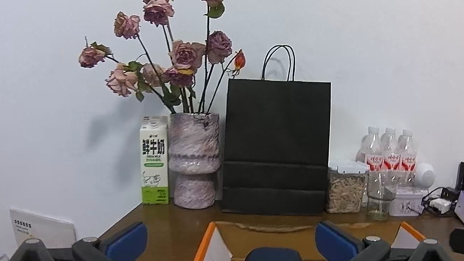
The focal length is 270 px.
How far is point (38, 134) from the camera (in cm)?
80.6
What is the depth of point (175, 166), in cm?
64.3
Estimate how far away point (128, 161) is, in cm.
78.3
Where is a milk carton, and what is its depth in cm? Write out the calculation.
Pixel: (154, 126)
Endpoints: (153, 116), (154, 203)
Size in pixels = sqrt((154 - 153)^2 + (203 - 116)^2) = 87 px
Physical size ≈ 23.3 cm
Distance from the camera = focal length * physical size / size in pixels = 270 * 23.3 / 87 = 72.3 cm
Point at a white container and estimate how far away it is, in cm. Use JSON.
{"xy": [406, 204], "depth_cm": 58.5}
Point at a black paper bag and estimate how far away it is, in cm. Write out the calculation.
Pixel: (278, 123)
Endpoints: (273, 214), (279, 81)
Size in pixels = sqrt((279 - 273)^2 + (214 - 81)^2) = 133 px
Physical size ≈ 32.4 cm
Distance from the camera = focal length * physical size / size in pixels = 270 * 32.4 / 133 = 65.8 cm
